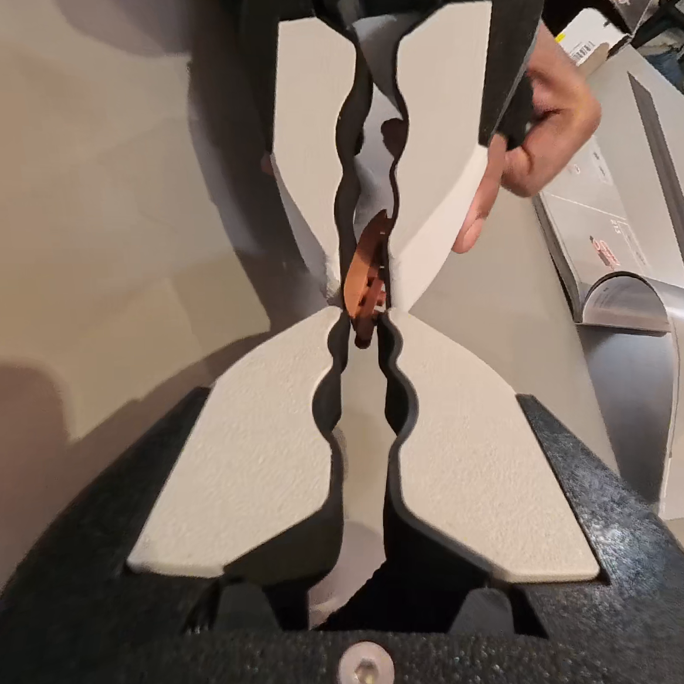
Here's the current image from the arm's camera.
which farther pixel (404, 175) or pixel (2, 104)	pixel (2, 104)
depth reading for pixel (84, 121) (cm)	18.3
distant one of pixel (569, 85), pixel (417, 191)	pixel (569, 85)
which nearer pixel (426, 120) or pixel (649, 34)	pixel (426, 120)
